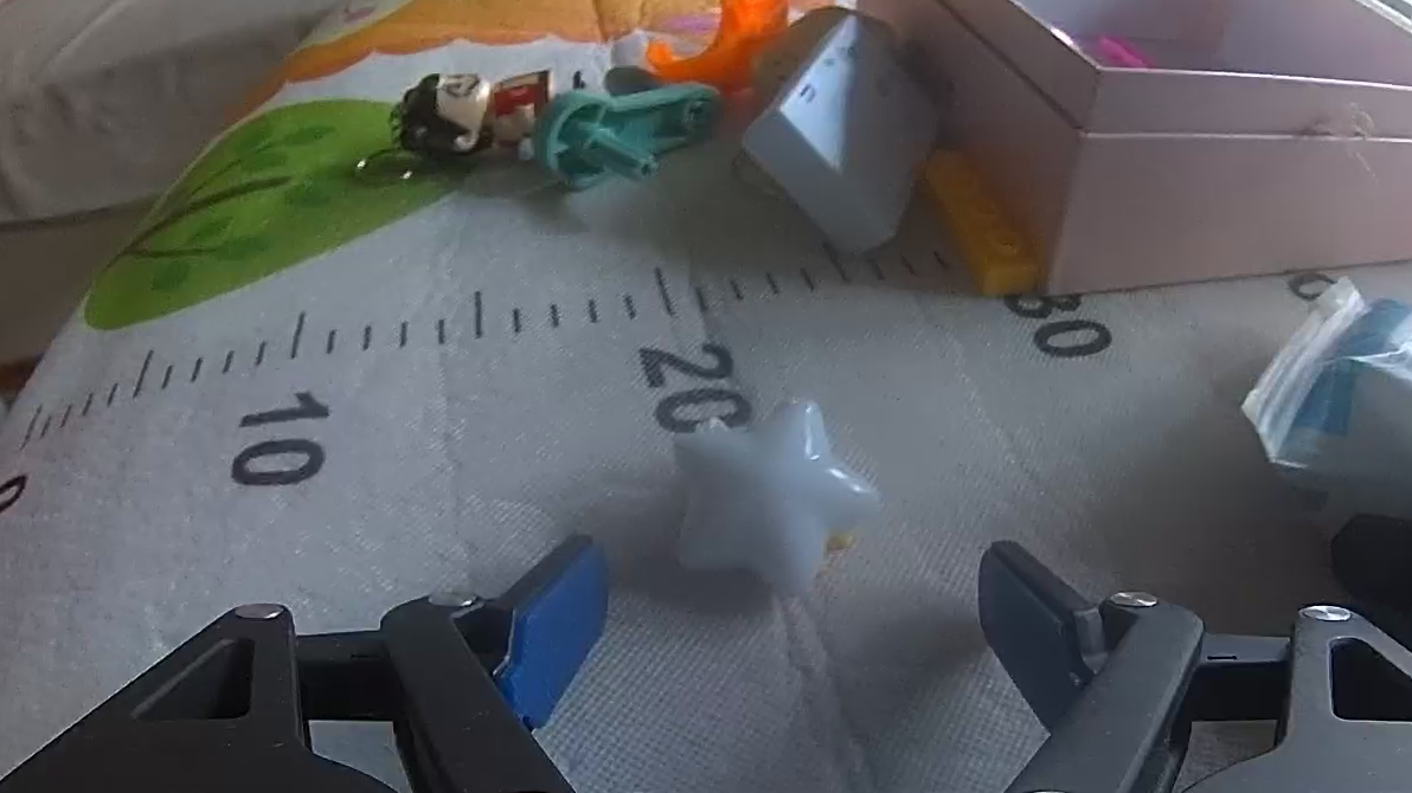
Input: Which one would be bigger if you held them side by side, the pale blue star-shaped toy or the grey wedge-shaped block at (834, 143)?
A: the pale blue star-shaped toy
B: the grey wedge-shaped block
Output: B
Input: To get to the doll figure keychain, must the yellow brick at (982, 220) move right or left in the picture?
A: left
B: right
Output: A
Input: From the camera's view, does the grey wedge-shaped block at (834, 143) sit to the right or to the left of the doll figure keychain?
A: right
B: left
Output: A
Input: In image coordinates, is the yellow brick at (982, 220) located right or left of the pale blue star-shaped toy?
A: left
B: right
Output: B
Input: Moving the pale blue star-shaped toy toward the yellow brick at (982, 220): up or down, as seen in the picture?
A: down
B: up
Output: B
